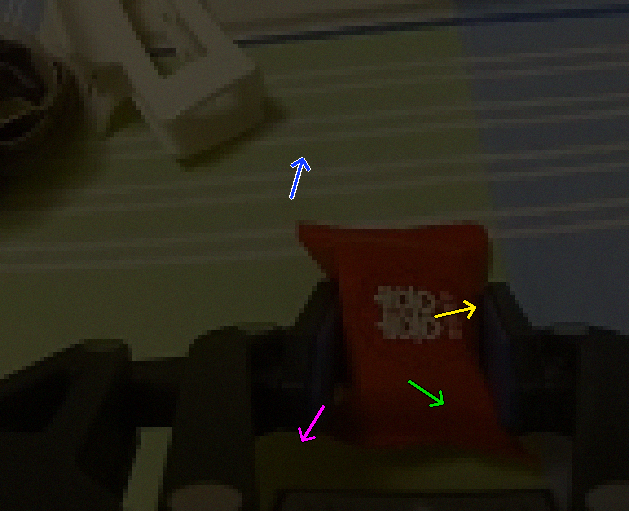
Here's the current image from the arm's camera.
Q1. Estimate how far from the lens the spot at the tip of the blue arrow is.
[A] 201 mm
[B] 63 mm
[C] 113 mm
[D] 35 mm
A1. [A]

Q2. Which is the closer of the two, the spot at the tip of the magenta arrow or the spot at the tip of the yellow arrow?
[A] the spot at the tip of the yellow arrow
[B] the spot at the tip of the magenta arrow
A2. [A]

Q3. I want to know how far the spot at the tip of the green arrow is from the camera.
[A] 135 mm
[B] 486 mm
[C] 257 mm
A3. [A]

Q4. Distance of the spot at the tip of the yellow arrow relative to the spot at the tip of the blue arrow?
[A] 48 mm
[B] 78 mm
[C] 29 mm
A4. [B]

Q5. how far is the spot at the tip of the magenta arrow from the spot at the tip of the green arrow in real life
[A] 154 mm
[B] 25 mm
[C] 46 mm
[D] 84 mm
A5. [C]

